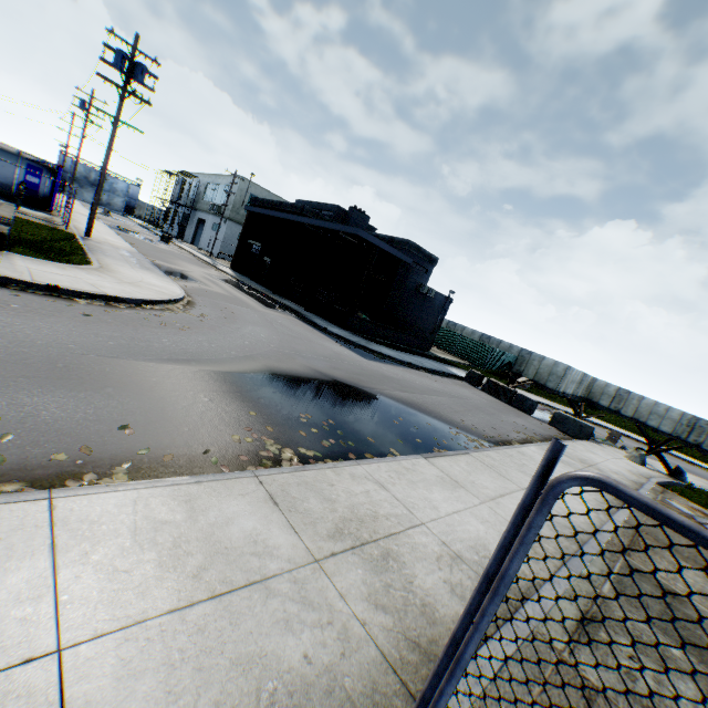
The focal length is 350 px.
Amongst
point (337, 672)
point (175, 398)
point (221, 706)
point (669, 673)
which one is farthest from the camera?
point (175, 398)

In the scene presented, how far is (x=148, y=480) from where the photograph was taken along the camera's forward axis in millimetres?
3582

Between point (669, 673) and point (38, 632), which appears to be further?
point (669, 673)

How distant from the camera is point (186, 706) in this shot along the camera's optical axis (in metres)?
2.02

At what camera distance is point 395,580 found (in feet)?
11.7

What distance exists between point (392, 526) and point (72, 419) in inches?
164

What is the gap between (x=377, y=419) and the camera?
8734 millimetres

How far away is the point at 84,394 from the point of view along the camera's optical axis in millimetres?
4980

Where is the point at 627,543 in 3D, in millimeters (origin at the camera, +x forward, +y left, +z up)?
(6723, -5200, -3603)

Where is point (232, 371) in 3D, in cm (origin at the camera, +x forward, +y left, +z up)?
(814, 279, -39)

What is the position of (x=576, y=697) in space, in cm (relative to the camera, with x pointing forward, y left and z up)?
(306, -193, -297)

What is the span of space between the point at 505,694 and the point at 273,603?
1.99 meters

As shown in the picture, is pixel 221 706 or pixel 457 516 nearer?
pixel 221 706

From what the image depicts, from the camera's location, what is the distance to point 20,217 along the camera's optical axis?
1627 cm

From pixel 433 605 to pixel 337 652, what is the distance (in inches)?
47.3

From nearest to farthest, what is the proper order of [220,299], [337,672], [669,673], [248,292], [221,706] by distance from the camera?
[221,706] < [337,672] < [669,673] < [220,299] < [248,292]

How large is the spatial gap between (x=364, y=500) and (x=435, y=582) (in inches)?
51.0

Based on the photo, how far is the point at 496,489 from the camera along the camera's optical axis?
681 centimetres

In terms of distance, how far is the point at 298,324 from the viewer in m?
18.5

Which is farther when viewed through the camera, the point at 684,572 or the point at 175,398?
the point at 684,572

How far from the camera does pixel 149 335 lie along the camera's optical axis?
27.2 feet

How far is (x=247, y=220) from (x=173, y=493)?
34.6m

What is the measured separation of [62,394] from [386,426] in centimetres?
614
